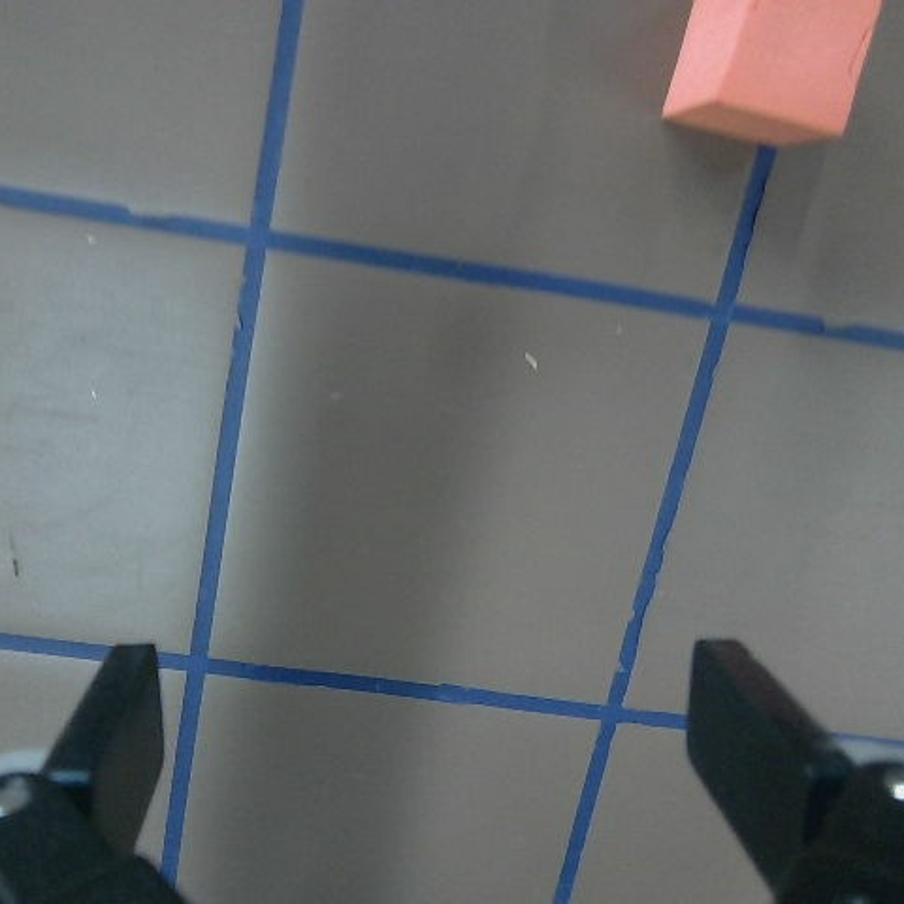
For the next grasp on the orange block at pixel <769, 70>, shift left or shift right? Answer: right
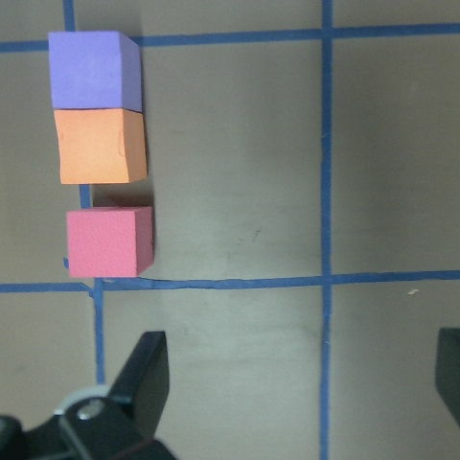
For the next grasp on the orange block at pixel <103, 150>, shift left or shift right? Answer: left
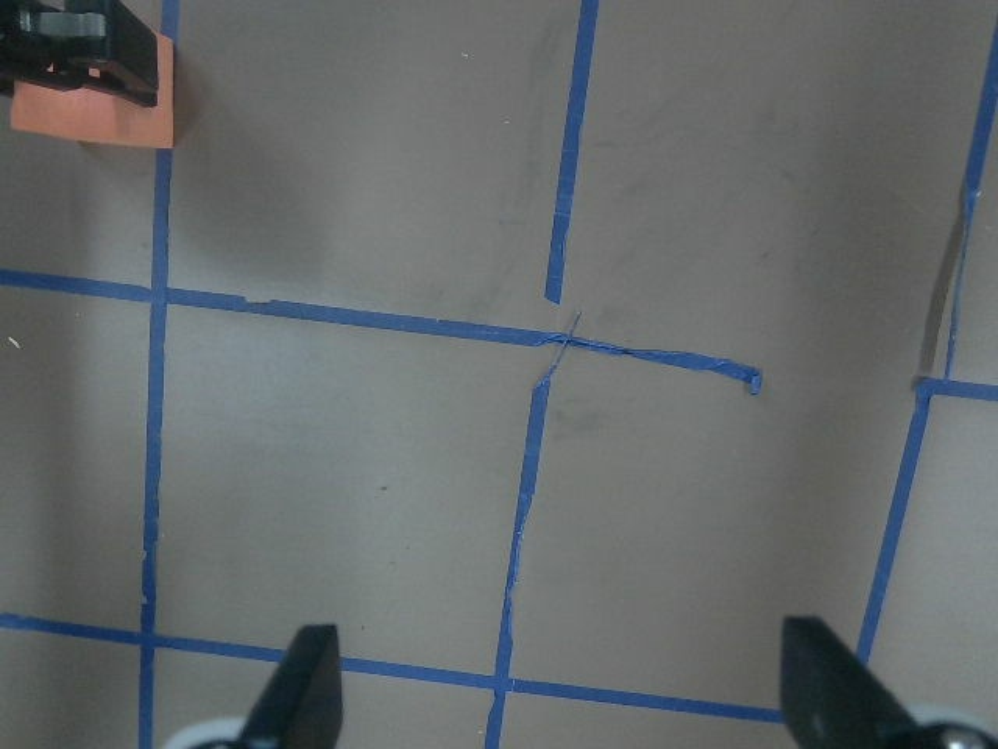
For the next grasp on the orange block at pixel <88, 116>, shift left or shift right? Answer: left
